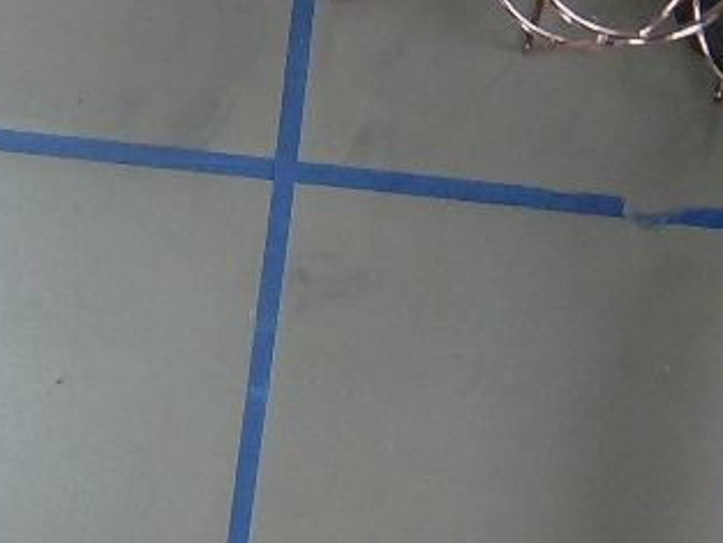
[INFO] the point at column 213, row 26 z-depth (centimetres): 46.7
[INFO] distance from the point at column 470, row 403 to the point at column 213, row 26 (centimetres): 20.9
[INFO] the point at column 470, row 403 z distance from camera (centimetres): 50.7
